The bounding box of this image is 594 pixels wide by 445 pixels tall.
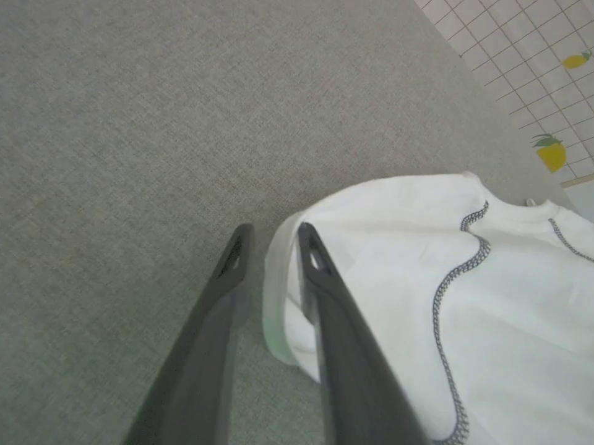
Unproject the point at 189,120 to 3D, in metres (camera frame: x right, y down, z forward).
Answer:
(-0.055, -0.052, 0.148)

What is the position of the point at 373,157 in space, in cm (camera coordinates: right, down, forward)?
(5.1, -4.4, 21.0)

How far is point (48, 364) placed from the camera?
10.0 centimetres

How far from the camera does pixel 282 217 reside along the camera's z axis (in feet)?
0.516

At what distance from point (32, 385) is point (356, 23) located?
1.019 ft

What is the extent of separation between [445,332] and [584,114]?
84.3 centimetres

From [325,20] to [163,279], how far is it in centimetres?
22.7

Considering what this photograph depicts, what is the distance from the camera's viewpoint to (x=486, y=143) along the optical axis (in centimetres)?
29.3

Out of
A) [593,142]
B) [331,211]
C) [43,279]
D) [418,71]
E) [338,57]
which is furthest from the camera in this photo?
[593,142]

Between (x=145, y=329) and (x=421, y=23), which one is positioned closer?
(x=145, y=329)

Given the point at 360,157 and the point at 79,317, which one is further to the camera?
the point at 360,157

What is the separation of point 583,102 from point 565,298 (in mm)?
719

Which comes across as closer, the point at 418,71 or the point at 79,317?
the point at 79,317

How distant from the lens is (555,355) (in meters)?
0.237

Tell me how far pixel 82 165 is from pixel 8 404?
9.1 cm

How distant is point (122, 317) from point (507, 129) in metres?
0.389

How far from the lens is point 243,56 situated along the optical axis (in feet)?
0.590

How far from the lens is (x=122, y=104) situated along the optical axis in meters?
0.134

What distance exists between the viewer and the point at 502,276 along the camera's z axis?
0.226 meters

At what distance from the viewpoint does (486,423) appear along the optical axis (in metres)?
0.194

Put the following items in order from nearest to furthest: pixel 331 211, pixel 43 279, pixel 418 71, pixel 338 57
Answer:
pixel 43 279 → pixel 331 211 → pixel 338 57 → pixel 418 71

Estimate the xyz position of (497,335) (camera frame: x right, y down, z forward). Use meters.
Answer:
(0.134, 0.076, 0.218)

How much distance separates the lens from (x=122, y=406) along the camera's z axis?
0.109 m
